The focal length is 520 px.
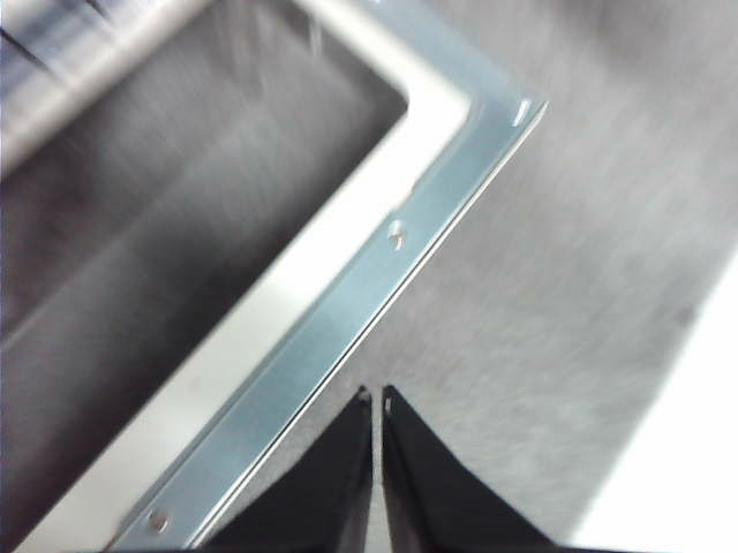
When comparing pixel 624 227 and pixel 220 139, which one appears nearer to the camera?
pixel 220 139

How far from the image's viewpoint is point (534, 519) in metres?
0.222

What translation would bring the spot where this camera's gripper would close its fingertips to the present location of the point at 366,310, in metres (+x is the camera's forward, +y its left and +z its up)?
(0.063, 0.005, 0.018)

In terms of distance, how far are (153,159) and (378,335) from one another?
0.398 ft

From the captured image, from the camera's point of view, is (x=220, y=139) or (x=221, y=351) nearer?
(x=221, y=351)

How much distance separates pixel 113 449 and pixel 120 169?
0.116 metres

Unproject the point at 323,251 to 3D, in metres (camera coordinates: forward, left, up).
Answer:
(0.190, 0.020, 0.009)

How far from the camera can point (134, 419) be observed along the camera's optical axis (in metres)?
0.166

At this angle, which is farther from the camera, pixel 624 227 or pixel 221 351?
pixel 624 227

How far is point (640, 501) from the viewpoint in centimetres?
23.3

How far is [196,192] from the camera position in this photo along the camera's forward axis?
22.3cm

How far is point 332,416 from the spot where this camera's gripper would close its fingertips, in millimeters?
99

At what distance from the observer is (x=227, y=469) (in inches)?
6.51

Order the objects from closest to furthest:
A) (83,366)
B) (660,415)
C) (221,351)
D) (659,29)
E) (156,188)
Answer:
(221,351)
(83,366)
(156,188)
(660,415)
(659,29)

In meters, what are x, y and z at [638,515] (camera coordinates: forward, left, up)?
(0.231, -0.114, -0.105)

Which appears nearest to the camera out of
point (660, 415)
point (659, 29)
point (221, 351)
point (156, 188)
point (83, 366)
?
point (221, 351)

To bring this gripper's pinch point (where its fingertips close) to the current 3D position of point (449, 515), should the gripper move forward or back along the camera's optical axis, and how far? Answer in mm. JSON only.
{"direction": "back", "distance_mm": 52}

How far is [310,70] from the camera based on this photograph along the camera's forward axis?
246mm

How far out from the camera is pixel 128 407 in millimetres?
199

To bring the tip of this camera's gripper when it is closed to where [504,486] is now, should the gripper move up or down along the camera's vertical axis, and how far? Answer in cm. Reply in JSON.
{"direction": "down", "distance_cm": 5.9}

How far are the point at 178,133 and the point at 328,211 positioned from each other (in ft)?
0.275

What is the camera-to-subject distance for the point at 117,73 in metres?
0.227

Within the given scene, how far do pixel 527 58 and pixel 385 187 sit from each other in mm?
130

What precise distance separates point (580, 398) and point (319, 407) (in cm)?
11.8

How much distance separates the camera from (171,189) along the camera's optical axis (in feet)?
0.725

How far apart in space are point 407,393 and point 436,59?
14.0 cm

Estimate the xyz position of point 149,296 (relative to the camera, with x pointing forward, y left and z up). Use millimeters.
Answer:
(210, 91, -8)
